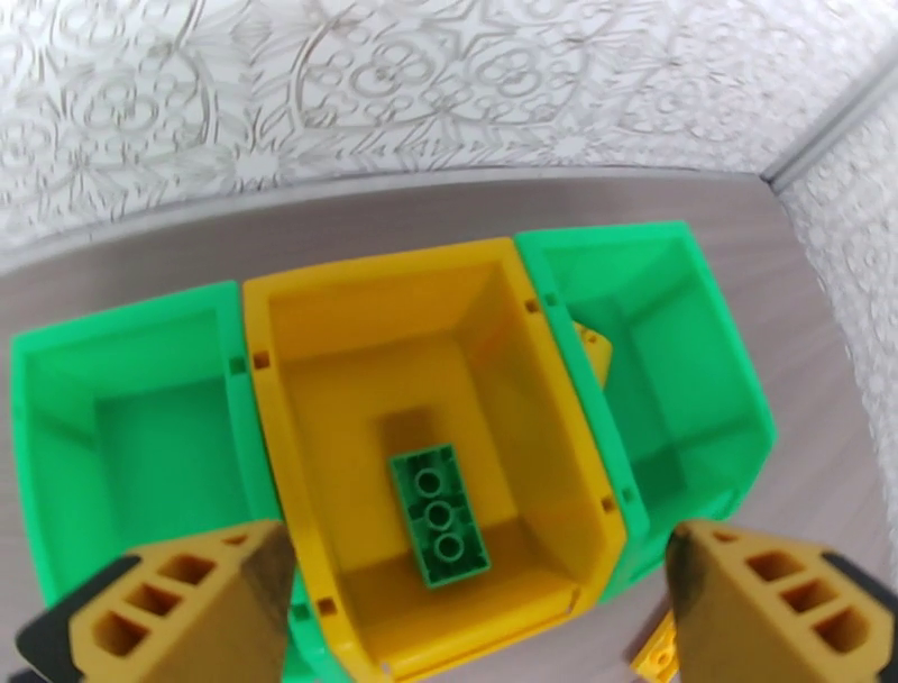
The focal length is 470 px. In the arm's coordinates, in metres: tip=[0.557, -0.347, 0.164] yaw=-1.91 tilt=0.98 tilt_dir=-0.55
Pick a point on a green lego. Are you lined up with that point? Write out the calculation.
Green lego: at (441, 513)
Going straight down, the gripper lands at: (385, 546)
Gap right in the image ~ 0.023 m
Gap up in the image ~ 0.017 m
Image right, in the arm's axes = (cos(yaw), sin(yaw)) = (cos(-1.91), sin(-1.91)) = (-0.333, -0.943)
Image up, in the arm's axes = (-sin(yaw), cos(yaw)) = (0.943, -0.333)
Move = gap right * image right + gap up * image up = 0.023 * (-0.333, -0.943) + 0.017 * (0.943, -0.333) = (0.008, -0.027) m
New position = tip + move = (0.557, -0.347) + (0.008, -0.027) = (0.565, -0.374) m
Distance to move = sqrt(0.008**2 + (-0.027)**2) = 0.028 m
Lined up (within 0.02 m)? 0.028 >= 0.02, so no
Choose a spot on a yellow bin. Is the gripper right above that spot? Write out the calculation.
Yellow bin: at (337, 371)
Going straight down, the gripper lands at: (385, 546)
Gap right in the image ~ -0.030 m
Gap up in the image ~ 0.088 m
Image right, in the arm's axes = (cos(yaw), sin(yaw)) = (cos(-1.91), sin(-1.91)) = (-0.333, -0.943)
Image up, in the arm's axes = (-sin(yaw), cos(yaw)) = (0.943, -0.333)
Move = gap right * image right + gap up * image up = -0.030 * (-0.333, -0.943) + 0.088 * (0.943, -0.333) = (0.093, -0.001) m
New position = tip + move = (0.557, -0.347) + (0.093, -0.001) = (0.650, -0.348) m
Distance to move = sqrt(0.093**2 + (-0.001)**2) = 0.093 m
Lined up (within 0.02 m)? 0.093 >= 0.02, so no
